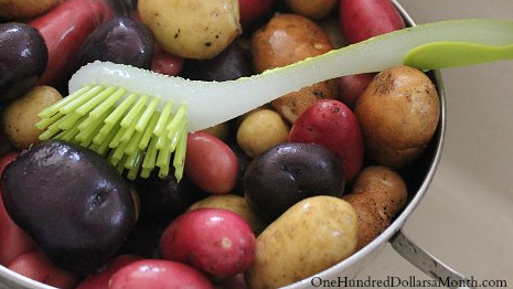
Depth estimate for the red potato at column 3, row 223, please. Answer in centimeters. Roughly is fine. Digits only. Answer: 62
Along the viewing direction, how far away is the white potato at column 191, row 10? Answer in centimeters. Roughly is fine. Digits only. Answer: 68
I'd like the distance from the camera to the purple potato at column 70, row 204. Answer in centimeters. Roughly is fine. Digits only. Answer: 57
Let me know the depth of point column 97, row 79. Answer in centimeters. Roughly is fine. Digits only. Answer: 64
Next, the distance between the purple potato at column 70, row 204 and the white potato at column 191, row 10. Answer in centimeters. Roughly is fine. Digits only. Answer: 17
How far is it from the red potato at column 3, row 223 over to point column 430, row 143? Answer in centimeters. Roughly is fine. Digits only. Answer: 26
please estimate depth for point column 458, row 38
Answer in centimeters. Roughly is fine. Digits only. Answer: 66
